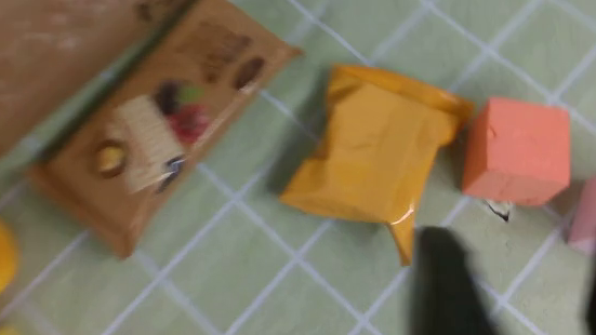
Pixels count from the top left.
Prompt: What's the depth of the brown cracker packet at 216,57 in this frame?
[A] 508mm [B] 336mm
Response: B

Prompt: Any idea how wide the brown cracker packet at 216,57 is?
[A] 32mm [B] 19mm [C] 55mm
Response: C

Prompt: Please tell me how long the brown cracker packet at 216,57 is.
[A] 133mm [B] 637mm [C] 378mm [D] 224mm
Response: A

Prompt: Would you say the cube at 517,150 is wider than 110mm?
[A] No [B] Yes
Response: A

Prompt: What depth does the camera see the yellow bag at 366,174 at?
[A] 1046mm [B] 302mm [C] 562mm
Response: B

Prompt: I want to know how far the brown cracker packet at 216,57 is from the cube at 517,150.
[A] 487mm [B] 151mm [C] 84mm [D] 272mm
Response: B

